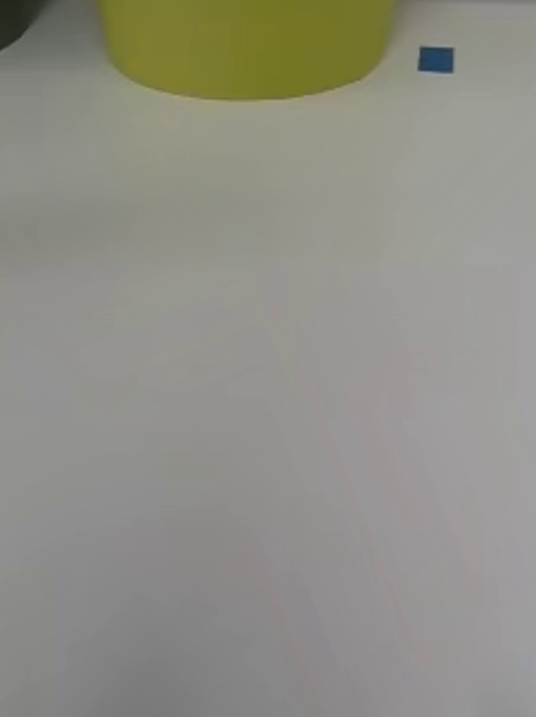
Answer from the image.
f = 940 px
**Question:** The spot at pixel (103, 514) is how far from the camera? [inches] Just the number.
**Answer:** 9.9

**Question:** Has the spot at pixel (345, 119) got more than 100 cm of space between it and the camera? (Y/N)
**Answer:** N

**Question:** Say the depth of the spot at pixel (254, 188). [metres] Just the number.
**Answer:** 0.407

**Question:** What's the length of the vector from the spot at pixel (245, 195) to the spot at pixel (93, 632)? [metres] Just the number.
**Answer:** 0.227

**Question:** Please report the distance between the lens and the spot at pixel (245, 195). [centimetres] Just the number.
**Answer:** 40.1

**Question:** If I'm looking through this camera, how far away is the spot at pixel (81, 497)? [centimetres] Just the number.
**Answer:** 25.6

